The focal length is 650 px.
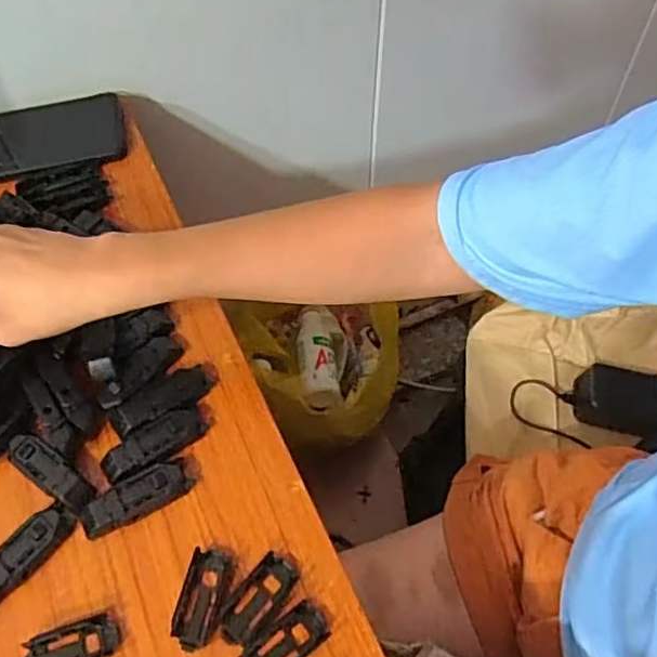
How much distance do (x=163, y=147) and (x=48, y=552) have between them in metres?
0.476

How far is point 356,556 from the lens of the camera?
1.805 feet

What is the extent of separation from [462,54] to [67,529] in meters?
0.657

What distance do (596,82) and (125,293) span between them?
81.0 centimetres

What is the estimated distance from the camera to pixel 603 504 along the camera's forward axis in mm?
489

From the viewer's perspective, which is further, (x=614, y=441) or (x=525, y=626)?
(x=614, y=441)

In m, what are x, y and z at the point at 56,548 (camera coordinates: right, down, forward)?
(-0.159, 0.126, 0.371)

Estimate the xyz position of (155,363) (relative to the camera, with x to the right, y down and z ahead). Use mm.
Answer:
(-115, 21, 420)

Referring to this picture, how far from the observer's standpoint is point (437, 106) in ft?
2.690

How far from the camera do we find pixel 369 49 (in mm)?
681

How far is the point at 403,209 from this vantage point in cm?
36.5

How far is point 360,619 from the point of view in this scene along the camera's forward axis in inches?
14.16

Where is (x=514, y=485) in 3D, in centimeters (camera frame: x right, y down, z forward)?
(15.3, 13.0, 57.9)

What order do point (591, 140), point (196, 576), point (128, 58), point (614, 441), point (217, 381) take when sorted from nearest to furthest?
point (591, 140) < point (196, 576) < point (217, 381) < point (128, 58) < point (614, 441)

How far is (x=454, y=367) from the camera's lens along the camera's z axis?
1156 millimetres

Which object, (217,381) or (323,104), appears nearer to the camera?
(217,381)

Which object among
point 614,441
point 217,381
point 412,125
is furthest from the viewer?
point 412,125

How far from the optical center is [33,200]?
488mm

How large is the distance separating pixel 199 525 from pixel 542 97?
762mm

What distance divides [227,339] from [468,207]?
0.188 m

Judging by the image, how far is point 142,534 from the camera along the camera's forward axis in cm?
37.8

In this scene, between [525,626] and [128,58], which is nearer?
[525,626]

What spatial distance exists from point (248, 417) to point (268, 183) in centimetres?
44.9
